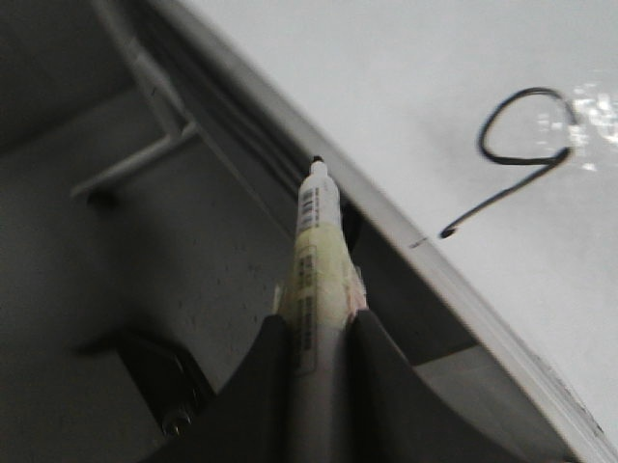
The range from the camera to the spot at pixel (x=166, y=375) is 36 inches.
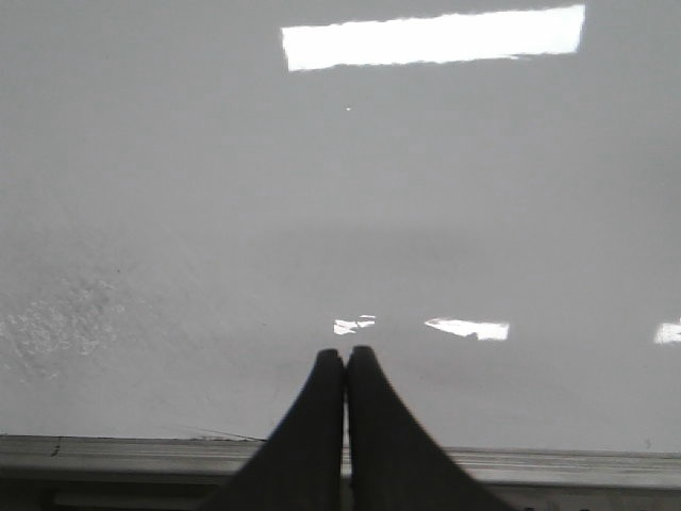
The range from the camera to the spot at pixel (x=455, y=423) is 12 inches.
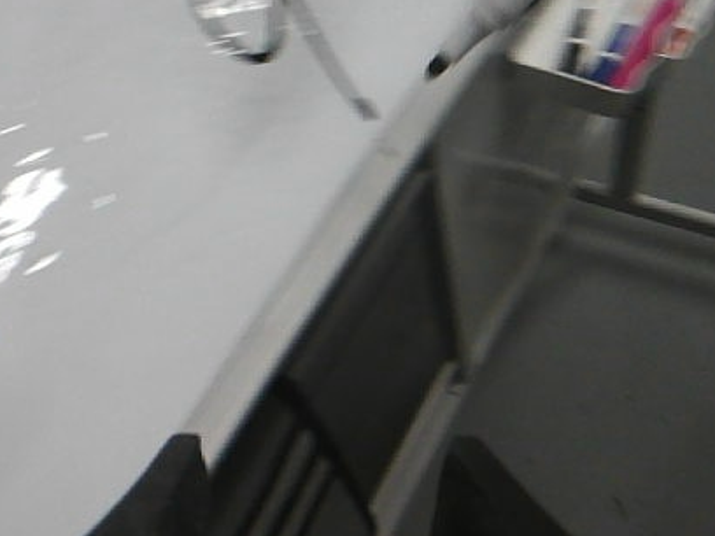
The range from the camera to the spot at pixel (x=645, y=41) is 23 inches.
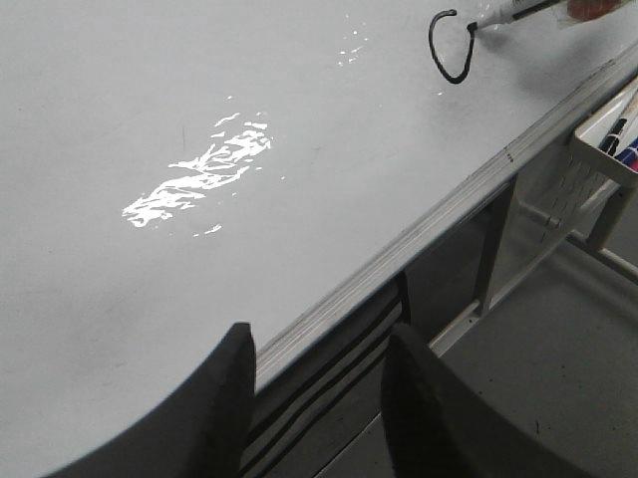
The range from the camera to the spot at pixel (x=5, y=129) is 9 inches.
